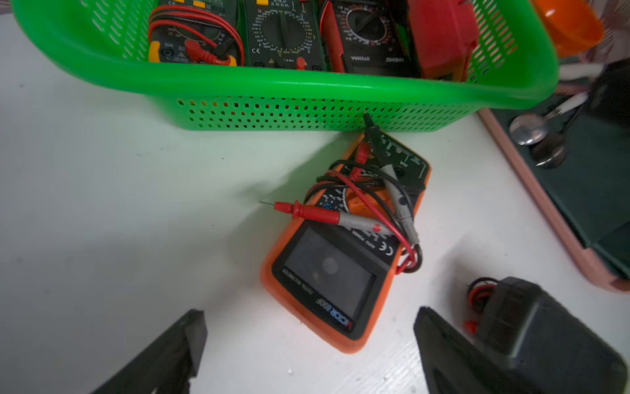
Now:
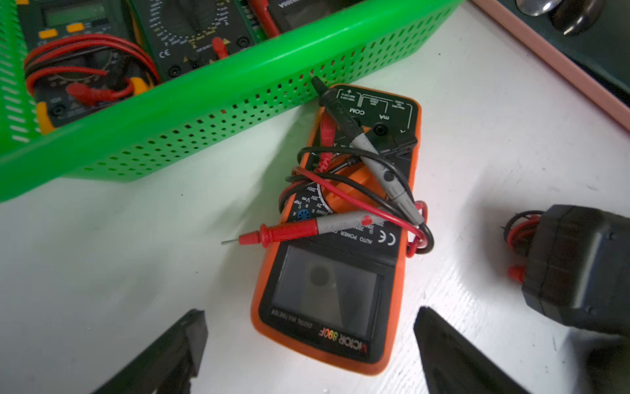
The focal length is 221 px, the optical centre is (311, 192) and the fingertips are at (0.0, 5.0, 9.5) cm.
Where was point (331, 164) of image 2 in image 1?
[358, 179]
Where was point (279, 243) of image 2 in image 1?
[303, 220]
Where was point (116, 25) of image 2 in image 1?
[229, 16]
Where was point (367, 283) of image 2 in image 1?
[362, 277]
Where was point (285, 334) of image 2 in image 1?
[288, 291]
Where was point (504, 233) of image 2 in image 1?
[467, 290]
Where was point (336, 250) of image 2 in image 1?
[345, 243]
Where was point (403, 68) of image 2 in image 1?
[422, 139]
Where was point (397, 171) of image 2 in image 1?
[408, 200]
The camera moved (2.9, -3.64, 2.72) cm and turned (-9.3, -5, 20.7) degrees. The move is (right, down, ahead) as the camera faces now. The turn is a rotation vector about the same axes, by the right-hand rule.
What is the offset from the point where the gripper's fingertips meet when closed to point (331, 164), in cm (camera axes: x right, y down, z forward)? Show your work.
Same point in image 1: (358, 179)
Lens distortion: small
Without the rotation = (358, 179) rotated by (9.3, 5, -20.7) degrees = (365, 122)
Shift in y = 122 - 164 = -42 px
Pixels from centre = 122 - 192 = -70 px
Depth = (focal length * move down - pixels from centre * move ahead) / shift = (221 * (-3.64) - (-70) * 2.72) / (-42) = (-804.44 - (-190.4)) / (-42) = -614.04 / (-42) = 14.6 cm
Right of the camera: about 1.3 cm
Down from the camera: about -1.7 cm
Offset = (right, down, depth) - fingertips = (1.3, -1.7, 14.6) - (0.0, 5.0, 9.5) = (1.3, -6.7, 5.1) cm
Between the fingers? no
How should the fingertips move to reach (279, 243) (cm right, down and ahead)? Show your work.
Same point in image 1: (303, 220)
Lens distortion: small
Without the rotation = (303, 220) rotated by (9.3, 5, -20.7) degrees = (326, 182)
Shift in y = 182 - 243 = -61 px
Pixels from centre = 182 - 192 = -10 px
Depth = (focal length * move down - pixels from centre * move ahead) / shift = (221 * (-3.64) - (-10) * 2.72) / (-61) = (-804.44 - (-27.2)) / (-61) = -777.24 / (-61) = 12.7 cm
Right of the camera: about -1.8 cm
Down from the camera: about 2.7 cm
Offset = (right, down, depth) - fingertips = (-1.8, 2.7, 12.7) - (0.0, 5.0, 9.5) = (-1.8, -2.3, 3.2) cm
Between the fingers? no
